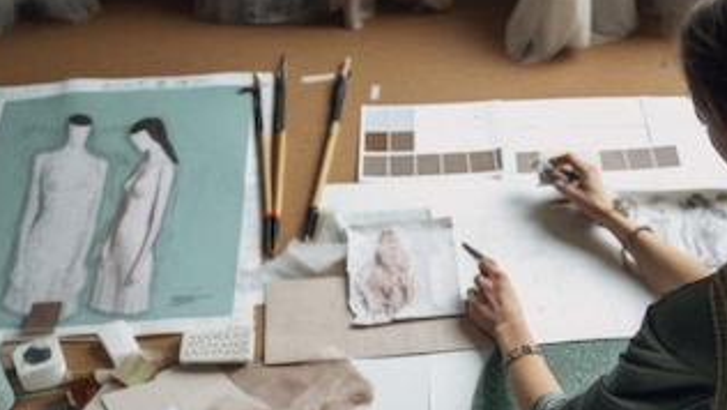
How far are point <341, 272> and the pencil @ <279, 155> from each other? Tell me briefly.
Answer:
approx 19 cm
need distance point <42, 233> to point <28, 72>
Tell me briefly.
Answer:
Best guess: 32 cm.
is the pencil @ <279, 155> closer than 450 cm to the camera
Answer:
yes
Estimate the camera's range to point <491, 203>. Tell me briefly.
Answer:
The camera is 178 cm from point <491, 203>.
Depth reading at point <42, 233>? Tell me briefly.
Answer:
Around 174 cm.
